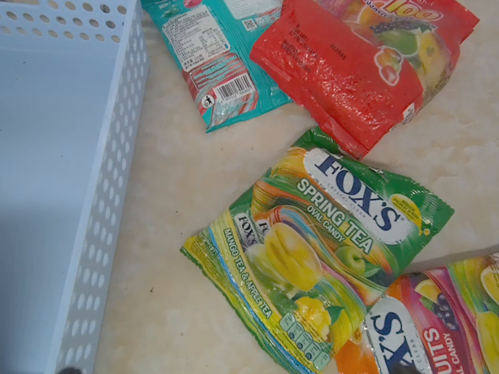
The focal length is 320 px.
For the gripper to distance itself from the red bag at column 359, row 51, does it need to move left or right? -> Left
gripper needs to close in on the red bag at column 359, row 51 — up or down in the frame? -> Up
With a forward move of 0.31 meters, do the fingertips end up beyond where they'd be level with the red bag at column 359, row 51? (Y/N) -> Y
